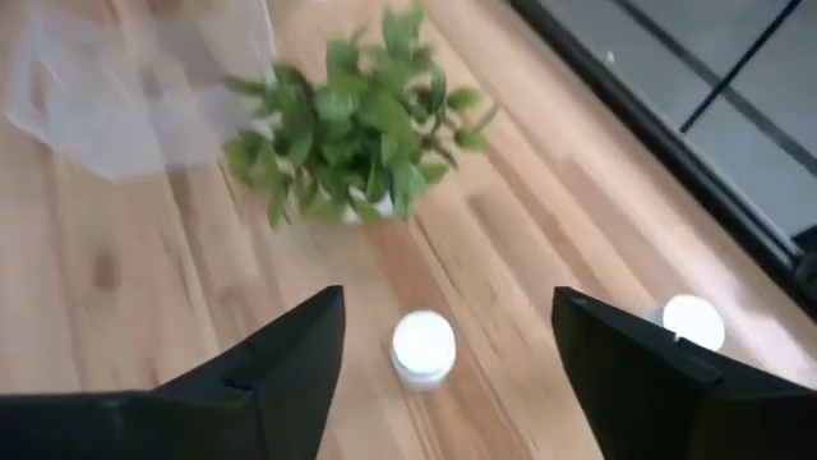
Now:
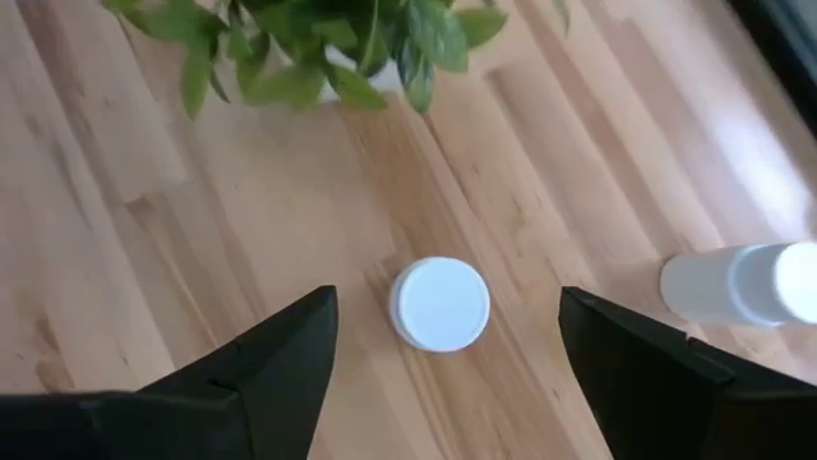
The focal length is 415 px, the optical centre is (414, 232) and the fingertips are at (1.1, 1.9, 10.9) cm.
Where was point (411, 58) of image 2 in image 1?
[396, 191]
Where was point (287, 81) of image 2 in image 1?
[327, 208]
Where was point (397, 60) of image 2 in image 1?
[389, 192]
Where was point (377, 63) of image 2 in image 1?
[376, 194]
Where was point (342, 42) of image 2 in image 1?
[357, 184]
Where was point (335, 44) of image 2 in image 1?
[354, 185]
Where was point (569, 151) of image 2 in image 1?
[530, 249]
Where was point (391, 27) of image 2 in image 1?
[385, 174]
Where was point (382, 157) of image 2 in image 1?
[391, 258]
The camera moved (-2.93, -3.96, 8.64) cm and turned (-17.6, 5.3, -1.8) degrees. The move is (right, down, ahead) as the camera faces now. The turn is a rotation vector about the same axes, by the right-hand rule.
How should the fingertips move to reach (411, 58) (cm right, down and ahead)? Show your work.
Match in image 1: (396, 191)
Lens distortion: small
With the camera's turn undone = (396, 191) rotated by (17.6, -5.3, 1.8) degrees = (357, 51)
Disparity in x = 357 − 411 = -54 px
Pixels from centre = 357 − 414 = -57 px
Depth = (focal length × move right − pixels from centre × move ahead) ÷ disparity = (415 × (-2.93) − (-57) × 8.64) ÷ (-54) = (-1215.95 − (-492.48)) ÷ (-54) = -723.47 ÷ (-54) = 13.4 cm
Right of the camera = (x − centre x) × depth ÷ focal length = (411 − 414) × 13.4 ÷ 415 = -0.1 cm
Down from the camera = (y − centre y) × depth ÷ focal length = (58 − 232) × 13.4 ÷ 415 = -5.6 cm
From the fingertips = (right, down, depth) − fingertips = (-0.1, -5.6, 13.4) − (1.1, 1.9, 10.9) = (-1.2, -7.5, 2.5) cm
Would the fingertips close on that exact spot? no
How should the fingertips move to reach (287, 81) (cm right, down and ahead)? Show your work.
Match in image 1: (327, 208)
Lens distortion: small, but there's too little parallax to triangulate reliably
Depth ≈ 14.0 cm
Right of the camera = (x − centre x) × depth ÷ focal length = (287 − 414) × 14.0 ÷ 415 = -4.3 cm
Down from the camera = (y − centre y) × depth ÷ focal length = (81 − 232) × 14.0 ÷ 415 = -5.1 cm
From the fingertips = (right, down, depth) − fingertips = (-4.3, -5.1, 14.0) − (1.1, 1.9, 10.9) = (-5.4, -7.0, 3.1) cm
Would the fingertips close on that exact spot? no
